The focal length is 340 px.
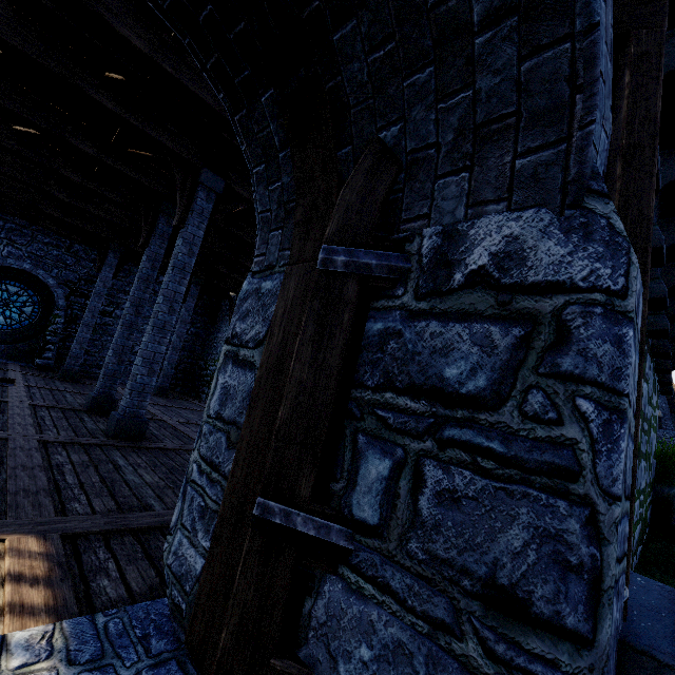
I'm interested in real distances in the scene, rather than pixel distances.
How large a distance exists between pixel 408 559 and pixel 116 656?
5.57ft

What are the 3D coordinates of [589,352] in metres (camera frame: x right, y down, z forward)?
(0.73, 0.04, 0.99)

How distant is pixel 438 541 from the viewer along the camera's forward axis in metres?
1.10

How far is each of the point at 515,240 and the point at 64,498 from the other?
4.38 metres

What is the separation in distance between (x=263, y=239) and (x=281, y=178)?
45 centimetres

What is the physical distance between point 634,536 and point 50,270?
18.9 meters

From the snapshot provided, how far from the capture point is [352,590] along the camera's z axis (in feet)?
4.12

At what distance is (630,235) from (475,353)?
2.71 feet

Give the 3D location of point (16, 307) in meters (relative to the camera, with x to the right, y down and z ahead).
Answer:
(-13.40, -1.25, 14.08)

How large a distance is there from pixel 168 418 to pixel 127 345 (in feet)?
7.39

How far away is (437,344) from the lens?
131 cm

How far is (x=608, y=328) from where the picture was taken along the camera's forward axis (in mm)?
994

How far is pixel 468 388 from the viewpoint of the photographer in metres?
1.17

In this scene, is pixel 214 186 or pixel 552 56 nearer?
pixel 552 56

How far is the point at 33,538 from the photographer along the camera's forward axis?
2.51 meters

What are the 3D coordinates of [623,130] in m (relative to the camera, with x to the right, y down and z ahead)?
(1.22, -0.88, 1.44)

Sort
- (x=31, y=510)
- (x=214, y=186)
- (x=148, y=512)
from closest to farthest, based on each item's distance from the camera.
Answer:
(x=31, y=510) → (x=148, y=512) → (x=214, y=186)

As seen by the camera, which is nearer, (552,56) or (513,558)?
(513,558)

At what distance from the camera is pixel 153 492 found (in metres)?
3.99

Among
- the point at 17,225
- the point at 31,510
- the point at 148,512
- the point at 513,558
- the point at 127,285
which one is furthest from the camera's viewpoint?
the point at 127,285

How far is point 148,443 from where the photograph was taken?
600 cm

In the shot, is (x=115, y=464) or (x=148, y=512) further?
(x=115, y=464)

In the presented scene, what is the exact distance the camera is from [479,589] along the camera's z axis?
983 mm
